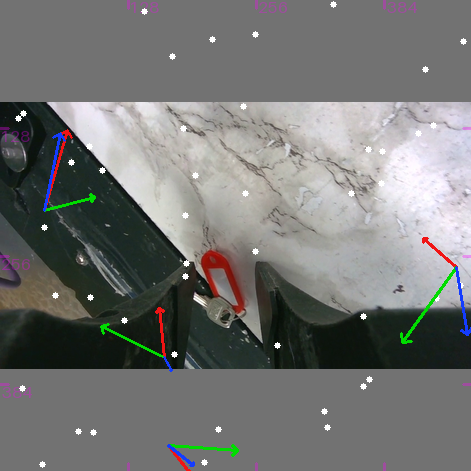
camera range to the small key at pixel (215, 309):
170 millimeters
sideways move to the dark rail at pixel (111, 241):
Left 94 millimeters
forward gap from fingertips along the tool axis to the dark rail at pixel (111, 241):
40 millimeters
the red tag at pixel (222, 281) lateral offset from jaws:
Left 3 millimeters
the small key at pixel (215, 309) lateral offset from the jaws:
Left 9 millimeters
